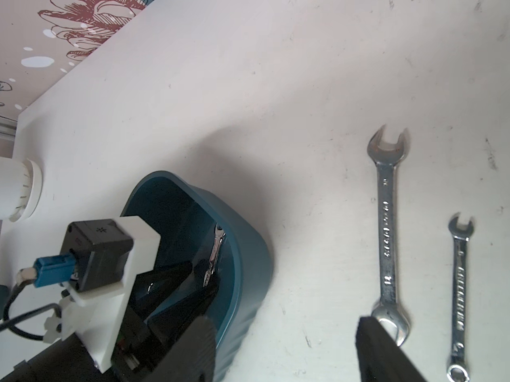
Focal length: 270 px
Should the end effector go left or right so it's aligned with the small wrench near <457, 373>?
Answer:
Right.
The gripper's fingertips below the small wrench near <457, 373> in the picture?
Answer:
No.
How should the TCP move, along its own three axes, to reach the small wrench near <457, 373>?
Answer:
Right 11.2 cm, down 9.7 cm, forward 4.1 cm.
